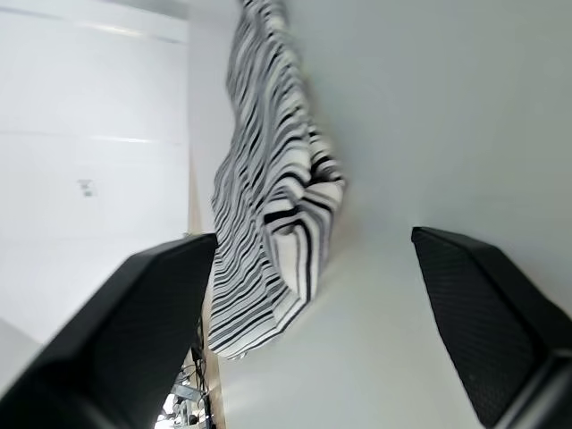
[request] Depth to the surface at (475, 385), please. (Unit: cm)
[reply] 6.7
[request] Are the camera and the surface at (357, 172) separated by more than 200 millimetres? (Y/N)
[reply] N
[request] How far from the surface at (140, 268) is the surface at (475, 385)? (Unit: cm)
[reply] 8.5
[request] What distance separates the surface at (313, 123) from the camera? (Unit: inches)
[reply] 6.3
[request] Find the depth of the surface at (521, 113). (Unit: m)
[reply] 0.072
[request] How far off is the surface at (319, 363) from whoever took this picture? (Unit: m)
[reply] 0.163
